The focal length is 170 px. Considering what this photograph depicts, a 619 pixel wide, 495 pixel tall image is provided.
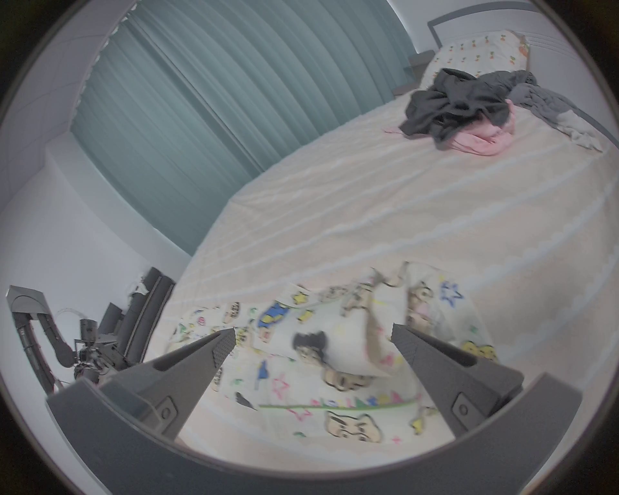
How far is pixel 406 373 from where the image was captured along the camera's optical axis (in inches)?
3.85

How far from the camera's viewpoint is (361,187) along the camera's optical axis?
1.107 ft

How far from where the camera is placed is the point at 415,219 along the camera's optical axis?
0.691ft

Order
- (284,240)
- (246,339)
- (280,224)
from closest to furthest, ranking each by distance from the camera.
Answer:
(246,339)
(284,240)
(280,224)

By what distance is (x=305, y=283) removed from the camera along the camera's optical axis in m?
0.255

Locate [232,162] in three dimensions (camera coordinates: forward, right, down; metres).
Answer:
(1.318, -0.682, -0.771)

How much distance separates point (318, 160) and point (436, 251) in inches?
23.47

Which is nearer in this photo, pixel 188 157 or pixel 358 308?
pixel 358 308

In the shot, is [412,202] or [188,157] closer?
[412,202]

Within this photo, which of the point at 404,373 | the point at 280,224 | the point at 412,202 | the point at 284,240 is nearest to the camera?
the point at 404,373

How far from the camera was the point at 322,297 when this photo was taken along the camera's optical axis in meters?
0.221

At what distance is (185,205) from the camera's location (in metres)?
1.583

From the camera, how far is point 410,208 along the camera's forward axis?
0.227 m

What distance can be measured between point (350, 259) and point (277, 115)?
138.9 cm

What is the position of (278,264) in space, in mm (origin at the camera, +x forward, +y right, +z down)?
(331, -61, 32)

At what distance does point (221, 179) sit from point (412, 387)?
1.797 m

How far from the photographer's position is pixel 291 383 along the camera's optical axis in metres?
0.135

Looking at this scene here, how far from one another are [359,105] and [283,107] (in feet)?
1.956

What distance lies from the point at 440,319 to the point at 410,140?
1.434ft

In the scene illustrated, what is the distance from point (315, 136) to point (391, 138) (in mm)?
1017

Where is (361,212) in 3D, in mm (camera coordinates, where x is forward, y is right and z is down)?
(287, 94, -64)

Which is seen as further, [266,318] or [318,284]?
[318,284]

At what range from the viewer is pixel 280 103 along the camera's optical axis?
3.348ft
